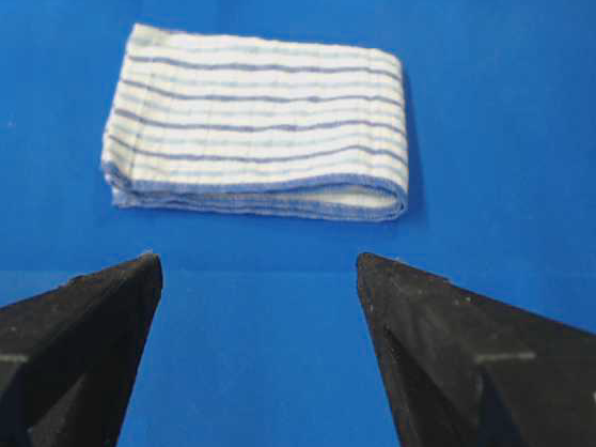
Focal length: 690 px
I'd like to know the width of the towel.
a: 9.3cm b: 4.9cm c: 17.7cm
c: 17.7cm
